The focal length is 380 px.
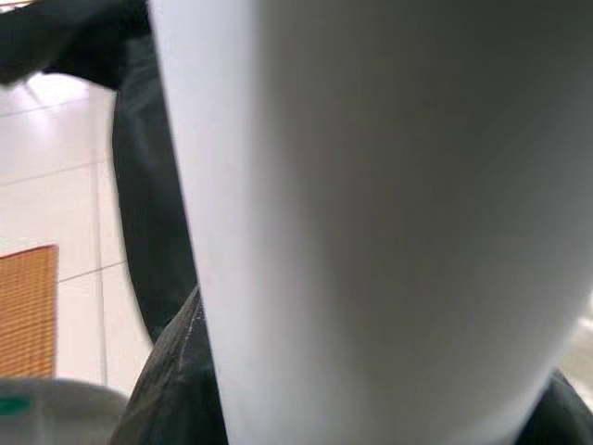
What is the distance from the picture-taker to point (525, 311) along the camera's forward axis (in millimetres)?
54

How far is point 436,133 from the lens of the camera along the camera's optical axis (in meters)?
0.045

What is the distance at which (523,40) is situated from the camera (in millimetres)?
39

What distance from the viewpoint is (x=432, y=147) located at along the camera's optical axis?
0.045 metres

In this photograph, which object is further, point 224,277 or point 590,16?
point 224,277

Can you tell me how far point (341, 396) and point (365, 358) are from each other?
0.011 m

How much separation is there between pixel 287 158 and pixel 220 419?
0.158 ft

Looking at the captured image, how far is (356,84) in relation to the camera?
4.4 cm

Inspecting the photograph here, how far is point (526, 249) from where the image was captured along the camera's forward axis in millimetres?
49

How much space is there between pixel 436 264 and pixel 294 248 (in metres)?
0.020

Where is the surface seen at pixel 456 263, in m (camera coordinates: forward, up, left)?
(0.050, -0.006, -0.022)

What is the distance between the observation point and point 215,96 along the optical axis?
48 millimetres

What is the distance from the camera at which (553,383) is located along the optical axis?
6.4cm

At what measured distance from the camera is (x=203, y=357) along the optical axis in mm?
64

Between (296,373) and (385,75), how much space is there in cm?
4.7

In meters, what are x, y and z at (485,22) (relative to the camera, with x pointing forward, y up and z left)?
(0.039, 0.021, -0.020)

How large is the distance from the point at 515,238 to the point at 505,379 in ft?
0.091

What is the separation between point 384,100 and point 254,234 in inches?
1.00

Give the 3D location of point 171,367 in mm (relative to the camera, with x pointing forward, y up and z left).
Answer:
(63, -25, 21)
